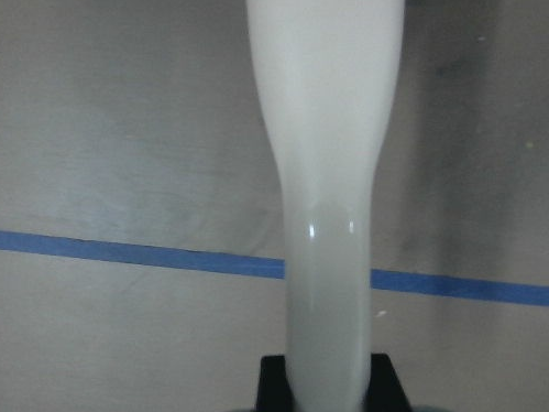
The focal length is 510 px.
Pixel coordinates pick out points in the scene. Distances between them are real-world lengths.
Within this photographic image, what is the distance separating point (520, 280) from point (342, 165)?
5.86 inches

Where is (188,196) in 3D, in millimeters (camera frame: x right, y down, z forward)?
(-39, -4, 232)

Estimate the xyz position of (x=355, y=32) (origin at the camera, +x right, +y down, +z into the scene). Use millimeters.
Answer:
(19, -40, 116)

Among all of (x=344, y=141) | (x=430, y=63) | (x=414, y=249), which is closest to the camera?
(x=344, y=141)

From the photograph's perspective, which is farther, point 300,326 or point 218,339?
point 218,339

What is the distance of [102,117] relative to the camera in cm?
22.5

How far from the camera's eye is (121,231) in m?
0.24

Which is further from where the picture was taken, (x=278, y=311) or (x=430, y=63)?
(x=278, y=311)

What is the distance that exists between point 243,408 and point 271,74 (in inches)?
7.83

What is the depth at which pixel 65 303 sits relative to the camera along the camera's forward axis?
25.7 centimetres

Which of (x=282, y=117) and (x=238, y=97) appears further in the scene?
(x=238, y=97)

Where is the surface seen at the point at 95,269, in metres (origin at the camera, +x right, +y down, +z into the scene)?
(-0.087, 0.031, 0.249)

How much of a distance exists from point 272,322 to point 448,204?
100 mm

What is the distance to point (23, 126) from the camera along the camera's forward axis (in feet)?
0.75

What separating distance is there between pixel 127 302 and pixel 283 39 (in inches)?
6.94

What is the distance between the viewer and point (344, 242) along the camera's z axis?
0.12m

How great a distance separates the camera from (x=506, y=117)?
20.6 cm

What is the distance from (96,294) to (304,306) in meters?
0.16

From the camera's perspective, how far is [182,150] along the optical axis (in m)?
0.23

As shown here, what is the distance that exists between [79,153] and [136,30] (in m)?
0.06

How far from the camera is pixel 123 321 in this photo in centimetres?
25.7

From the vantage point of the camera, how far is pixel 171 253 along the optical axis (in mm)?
242

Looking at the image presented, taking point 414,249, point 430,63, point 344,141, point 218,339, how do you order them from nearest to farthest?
point 344,141 → point 430,63 → point 414,249 → point 218,339
